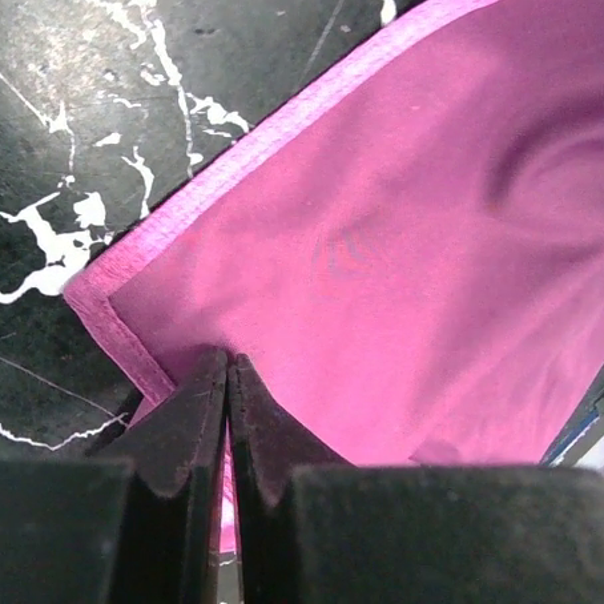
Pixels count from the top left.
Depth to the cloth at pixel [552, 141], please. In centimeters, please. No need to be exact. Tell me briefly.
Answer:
17 centimeters from the camera.
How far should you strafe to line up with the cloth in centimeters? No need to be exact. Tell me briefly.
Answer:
About 10 centimeters right, I think.
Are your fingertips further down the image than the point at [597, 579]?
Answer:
No.
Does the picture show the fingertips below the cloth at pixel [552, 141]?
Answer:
Yes.
